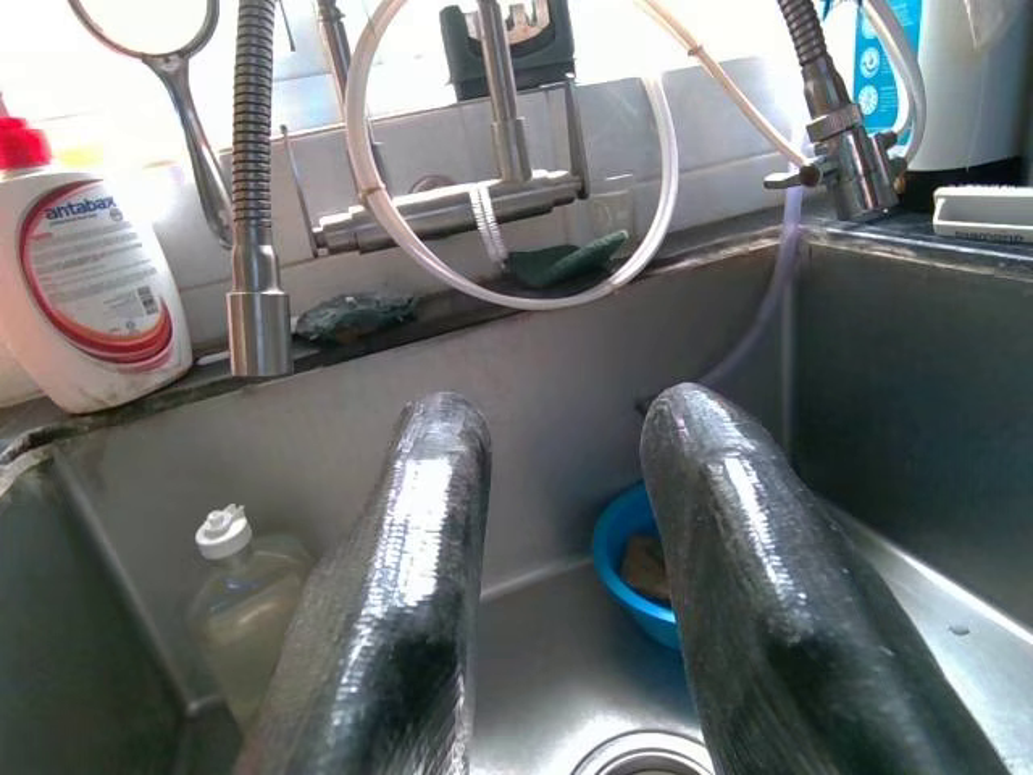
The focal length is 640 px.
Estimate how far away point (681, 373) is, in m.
0.49
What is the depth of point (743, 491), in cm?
6.9
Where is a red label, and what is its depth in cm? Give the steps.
Location: (91, 275)
Edges: (50, 320), (147, 242)
Span in the image = √((147 − 50)² + (320 − 242)²) = 124 px
Actual span ≈ 6.7 cm
Depth = focal length × actual span ÷ span in the image = 640 × 6.7 ÷ 124 = 34.6 cm
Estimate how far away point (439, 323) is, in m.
0.41
